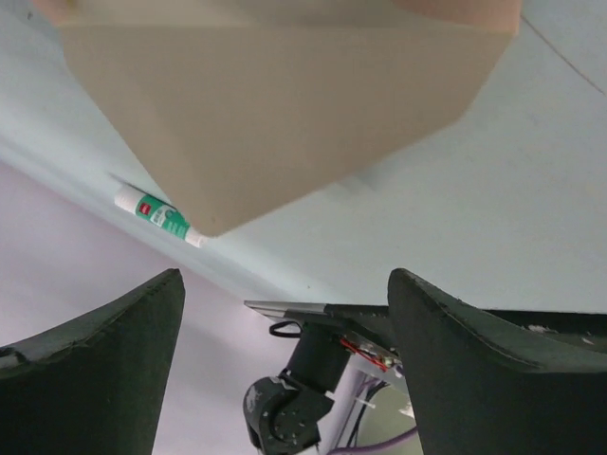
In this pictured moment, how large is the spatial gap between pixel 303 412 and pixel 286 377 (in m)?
0.04

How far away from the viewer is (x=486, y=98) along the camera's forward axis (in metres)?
0.09

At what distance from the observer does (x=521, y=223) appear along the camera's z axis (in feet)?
0.41

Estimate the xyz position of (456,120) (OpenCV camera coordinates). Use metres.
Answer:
(0.037, -0.026, 0.101)

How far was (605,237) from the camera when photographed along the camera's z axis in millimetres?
114

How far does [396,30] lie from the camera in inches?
3.36

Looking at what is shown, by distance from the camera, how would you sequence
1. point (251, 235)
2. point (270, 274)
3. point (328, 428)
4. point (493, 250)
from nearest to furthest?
point (493, 250), point (251, 235), point (270, 274), point (328, 428)

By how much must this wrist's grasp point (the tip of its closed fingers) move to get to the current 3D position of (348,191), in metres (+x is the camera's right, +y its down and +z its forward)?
(0.024, -0.032, 0.013)

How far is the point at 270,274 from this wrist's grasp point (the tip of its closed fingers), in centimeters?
24.1

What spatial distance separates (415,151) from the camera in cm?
12.0

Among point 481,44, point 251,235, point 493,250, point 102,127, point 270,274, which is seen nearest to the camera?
point 481,44

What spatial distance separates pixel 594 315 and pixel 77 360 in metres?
0.17

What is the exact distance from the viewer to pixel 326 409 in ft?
1.42

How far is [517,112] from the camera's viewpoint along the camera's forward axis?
0.297ft

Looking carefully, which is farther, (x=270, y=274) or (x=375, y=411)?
(x=375, y=411)

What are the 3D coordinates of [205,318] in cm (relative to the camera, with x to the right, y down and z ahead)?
(-18.0, 16.6, 73.9)

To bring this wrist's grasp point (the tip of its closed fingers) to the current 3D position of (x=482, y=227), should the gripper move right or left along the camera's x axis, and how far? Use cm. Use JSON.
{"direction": "right", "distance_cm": 6.7}

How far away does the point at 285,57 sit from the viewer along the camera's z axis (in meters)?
0.11

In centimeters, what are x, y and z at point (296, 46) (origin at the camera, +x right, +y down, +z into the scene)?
(-0.2, -4.5, 10.2)

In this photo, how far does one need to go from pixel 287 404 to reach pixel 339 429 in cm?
42.2

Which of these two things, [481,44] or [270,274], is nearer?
[481,44]

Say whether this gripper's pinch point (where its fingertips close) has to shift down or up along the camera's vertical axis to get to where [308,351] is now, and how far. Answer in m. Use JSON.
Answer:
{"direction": "down", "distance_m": 0.120}

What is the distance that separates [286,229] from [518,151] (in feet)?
0.52

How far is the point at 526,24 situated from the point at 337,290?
10.24 inches

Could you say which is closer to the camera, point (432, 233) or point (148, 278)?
point (432, 233)

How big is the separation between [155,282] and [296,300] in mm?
336

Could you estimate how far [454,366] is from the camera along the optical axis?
94mm
